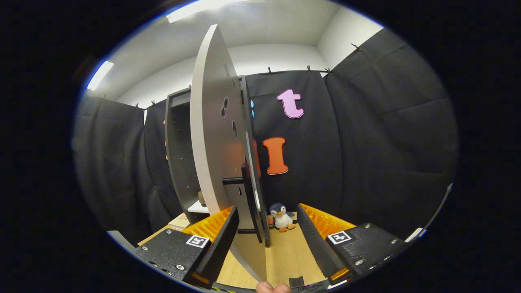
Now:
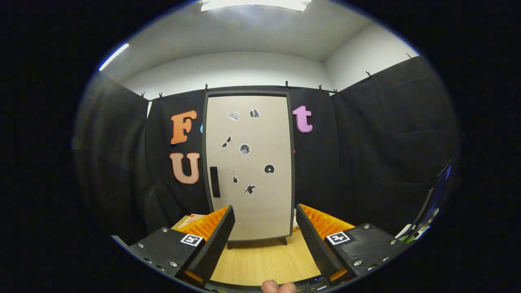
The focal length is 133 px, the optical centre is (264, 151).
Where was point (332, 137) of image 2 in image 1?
[330, 121]
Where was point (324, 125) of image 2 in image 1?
[318, 107]
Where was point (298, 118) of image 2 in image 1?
[285, 103]
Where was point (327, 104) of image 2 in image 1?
[319, 85]
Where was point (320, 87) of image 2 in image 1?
[308, 68]
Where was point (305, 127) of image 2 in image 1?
[294, 113]
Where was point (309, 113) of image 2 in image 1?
[298, 96]
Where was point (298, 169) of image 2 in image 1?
[291, 162]
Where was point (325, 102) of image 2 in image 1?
[317, 83]
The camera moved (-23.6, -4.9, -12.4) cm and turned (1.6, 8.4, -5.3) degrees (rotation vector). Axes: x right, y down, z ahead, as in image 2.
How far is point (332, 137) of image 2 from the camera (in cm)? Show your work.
In image 1: (330, 121)
Lens distortion: too large to triangulate
Depth by eye ≈ 109.2 cm
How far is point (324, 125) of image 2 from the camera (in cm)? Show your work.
In image 1: (318, 107)
Lens distortion: too large to triangulate
Depth by eye ≈ 108.9 cm
